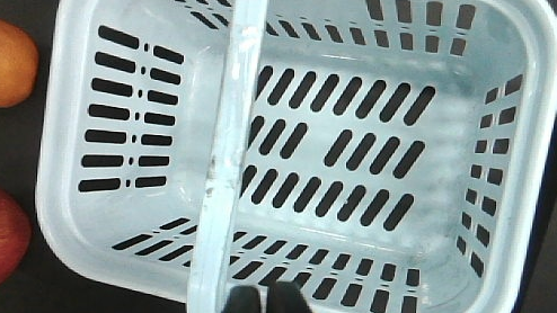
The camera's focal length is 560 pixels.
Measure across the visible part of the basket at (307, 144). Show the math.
True size ≈ 26.2 cm
Opposite edges: (45, 114), (541, 172)
Apparent size = sqrt((541 - 45)^2 + (172 - 114)^2) = 499 px
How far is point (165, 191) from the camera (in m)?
0.443
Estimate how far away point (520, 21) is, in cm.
25.8
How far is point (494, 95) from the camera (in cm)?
34.3
